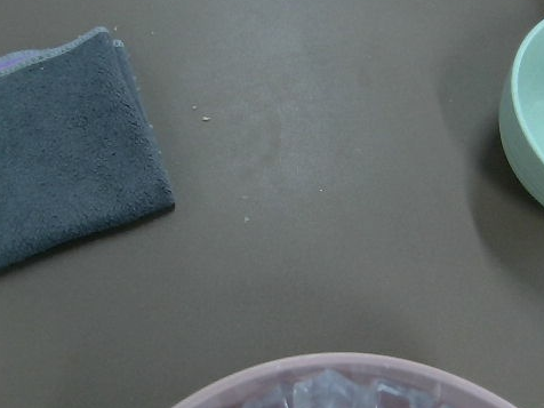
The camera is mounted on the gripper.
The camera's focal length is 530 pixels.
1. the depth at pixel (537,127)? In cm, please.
31.2 centimeters
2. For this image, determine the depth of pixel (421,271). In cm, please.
29.2 centimeters
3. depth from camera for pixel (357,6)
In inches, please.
13.9 inches
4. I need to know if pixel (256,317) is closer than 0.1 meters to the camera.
No
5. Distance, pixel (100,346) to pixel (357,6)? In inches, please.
10.4 inches
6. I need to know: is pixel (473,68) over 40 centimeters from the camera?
No
